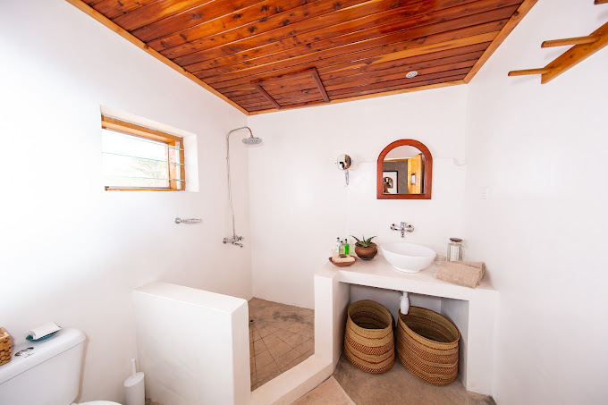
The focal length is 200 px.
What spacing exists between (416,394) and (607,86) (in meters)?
1.85

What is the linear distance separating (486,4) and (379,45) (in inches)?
21.3

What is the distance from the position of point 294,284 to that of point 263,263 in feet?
1.55

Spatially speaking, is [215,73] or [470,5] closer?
[470,5]

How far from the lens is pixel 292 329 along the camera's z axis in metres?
1.98

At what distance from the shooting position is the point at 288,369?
1.53m

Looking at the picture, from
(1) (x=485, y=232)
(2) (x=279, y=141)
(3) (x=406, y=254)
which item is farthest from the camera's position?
(2) (x=279, y=141)

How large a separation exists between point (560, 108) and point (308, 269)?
215 centimetres

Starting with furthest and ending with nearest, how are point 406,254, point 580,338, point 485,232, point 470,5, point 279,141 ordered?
point 279,141 → point 406,254 → point 485,232 → point 470,5 → point 580,338

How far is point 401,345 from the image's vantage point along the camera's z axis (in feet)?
5.17

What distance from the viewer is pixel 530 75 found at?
1.01m

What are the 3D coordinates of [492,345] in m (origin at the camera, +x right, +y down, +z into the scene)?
(1.24, 0.95, 1.31)

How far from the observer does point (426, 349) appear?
1398 mm

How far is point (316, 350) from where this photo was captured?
1538 mm

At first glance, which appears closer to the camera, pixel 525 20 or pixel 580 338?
pixel 580 338

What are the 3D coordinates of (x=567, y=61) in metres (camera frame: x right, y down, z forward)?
(1.06, -0.57, 0.80)

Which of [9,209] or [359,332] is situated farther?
[359,332]

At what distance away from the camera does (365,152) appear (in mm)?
2053

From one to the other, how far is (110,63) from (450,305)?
303 centimetres

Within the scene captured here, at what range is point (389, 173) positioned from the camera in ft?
6.48

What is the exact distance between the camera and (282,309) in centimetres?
231

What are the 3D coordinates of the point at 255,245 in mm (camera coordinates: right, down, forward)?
(-621, 547, 2520)

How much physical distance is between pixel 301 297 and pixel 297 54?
2.38 meters
